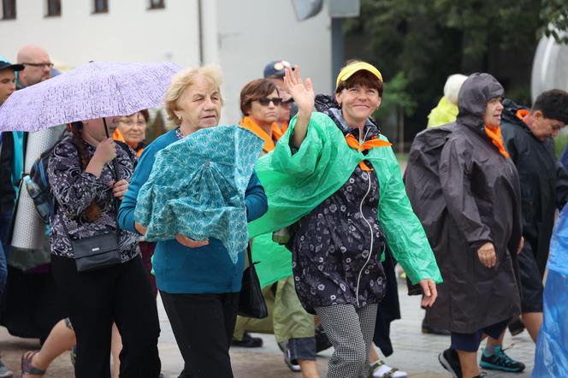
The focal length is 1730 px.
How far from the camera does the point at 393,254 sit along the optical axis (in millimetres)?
8467

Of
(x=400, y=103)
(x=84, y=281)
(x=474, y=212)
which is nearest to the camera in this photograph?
(x=84, y=281)

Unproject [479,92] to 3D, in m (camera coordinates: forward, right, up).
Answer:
(10.19, 1.15, 0.57)

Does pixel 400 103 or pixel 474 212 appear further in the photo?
pixel 400 103

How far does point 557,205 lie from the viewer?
471 inches

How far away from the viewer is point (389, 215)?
8422 millimetres

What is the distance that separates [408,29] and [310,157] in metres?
53.4

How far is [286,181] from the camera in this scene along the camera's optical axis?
329 inches

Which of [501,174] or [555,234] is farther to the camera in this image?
[501,174]

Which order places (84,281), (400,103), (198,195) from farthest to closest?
(400,103), (84,281), (198,195)

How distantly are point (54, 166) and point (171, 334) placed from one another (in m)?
5.45

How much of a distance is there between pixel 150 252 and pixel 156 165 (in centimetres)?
450

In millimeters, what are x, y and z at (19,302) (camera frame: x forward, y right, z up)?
(12546, -1919, -822)

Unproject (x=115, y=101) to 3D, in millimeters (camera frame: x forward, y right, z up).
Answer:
(7939, -775, 402)

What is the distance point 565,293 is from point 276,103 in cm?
386

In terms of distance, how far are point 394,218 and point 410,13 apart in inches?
1892

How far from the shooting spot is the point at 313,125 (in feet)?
25.8

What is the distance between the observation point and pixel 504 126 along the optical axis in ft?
38.3

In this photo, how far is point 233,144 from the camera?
7101 millimetres

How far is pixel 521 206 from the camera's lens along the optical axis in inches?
431

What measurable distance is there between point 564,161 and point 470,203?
10.3 ft

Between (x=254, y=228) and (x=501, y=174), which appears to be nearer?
(x=254, y=228)

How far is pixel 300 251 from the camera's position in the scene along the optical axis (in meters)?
8.18
